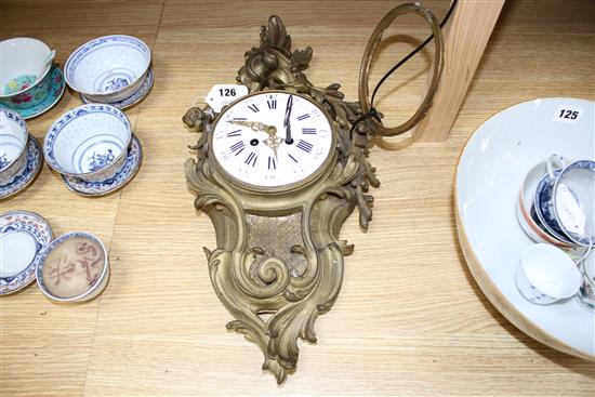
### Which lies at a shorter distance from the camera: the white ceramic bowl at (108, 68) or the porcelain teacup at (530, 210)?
porcelain teacup

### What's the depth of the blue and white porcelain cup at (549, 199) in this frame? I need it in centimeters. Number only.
78.3

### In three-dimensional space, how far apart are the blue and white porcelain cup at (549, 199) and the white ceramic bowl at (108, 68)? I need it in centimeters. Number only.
58.4

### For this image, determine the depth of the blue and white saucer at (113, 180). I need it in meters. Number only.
0.901

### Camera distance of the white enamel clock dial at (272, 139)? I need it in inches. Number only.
33.3

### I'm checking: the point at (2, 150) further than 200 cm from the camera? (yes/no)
no

